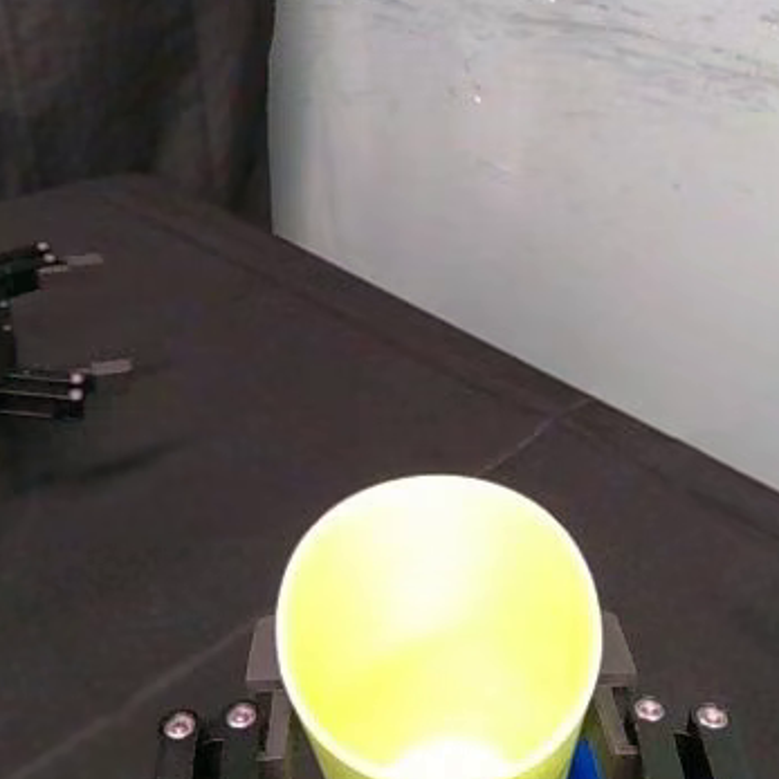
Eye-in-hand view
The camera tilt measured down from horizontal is 34 degrees.
